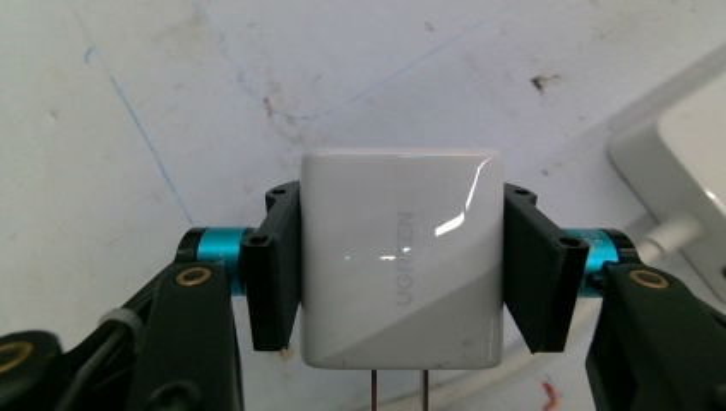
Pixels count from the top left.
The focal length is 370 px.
how far the white charger at (399, 257) from the white mat at (129, 103)
Tell me briefly. My estimate is 16.0 centimeters.
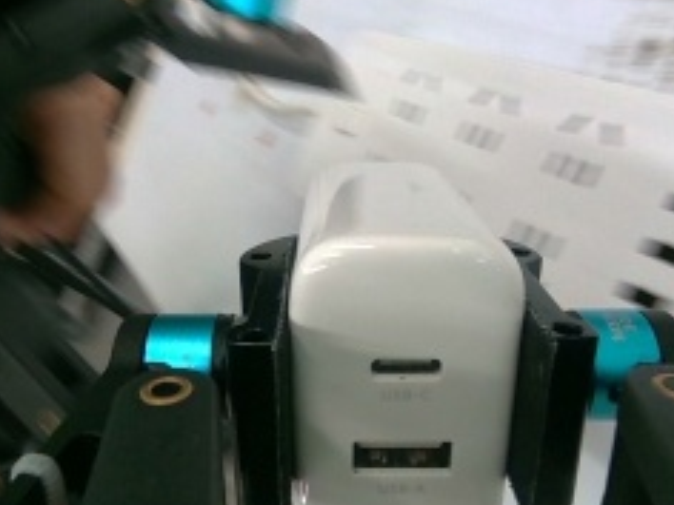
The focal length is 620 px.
how far the white charger at (398, 366) from the spot at pixel (504, 98)
Tell me briefly. My estimate is 16.8 centimeters.
